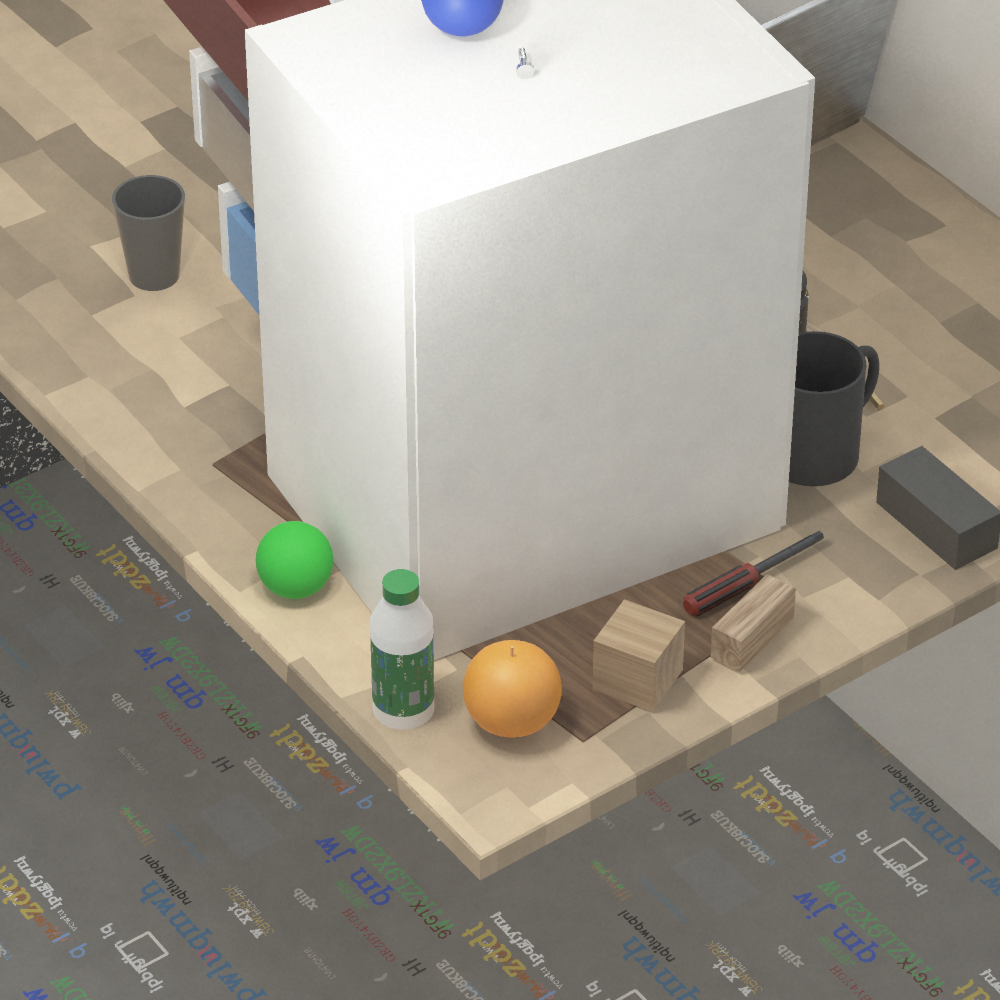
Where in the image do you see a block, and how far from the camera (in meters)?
[938, 507], 3.406 meters

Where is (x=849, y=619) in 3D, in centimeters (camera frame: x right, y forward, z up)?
(29.9, 336.3, -10.2)

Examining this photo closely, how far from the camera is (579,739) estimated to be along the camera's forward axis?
3.25 metres

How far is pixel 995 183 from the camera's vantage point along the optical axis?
3765 millimetres

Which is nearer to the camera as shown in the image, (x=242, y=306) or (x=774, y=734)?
(x=242, y=306)

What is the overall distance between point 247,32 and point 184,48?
82.6 centimetres

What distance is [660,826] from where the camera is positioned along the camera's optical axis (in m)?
4.28

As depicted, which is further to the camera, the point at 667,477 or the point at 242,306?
the point at 242,306

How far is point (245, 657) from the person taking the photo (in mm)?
4475

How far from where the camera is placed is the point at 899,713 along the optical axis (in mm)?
4312

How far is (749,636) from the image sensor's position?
10.810 ft

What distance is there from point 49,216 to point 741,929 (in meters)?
1.07

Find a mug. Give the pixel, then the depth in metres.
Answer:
(829, 407), 3.430 metres

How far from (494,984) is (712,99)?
1.31 meters

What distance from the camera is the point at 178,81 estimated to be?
3947 mm

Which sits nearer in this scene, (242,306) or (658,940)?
(242,306)

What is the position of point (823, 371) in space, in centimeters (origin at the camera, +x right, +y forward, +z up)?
(28.9, 350.8, 11.5)

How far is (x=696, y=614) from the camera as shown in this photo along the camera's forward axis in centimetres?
335.4

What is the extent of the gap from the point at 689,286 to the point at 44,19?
1084mm
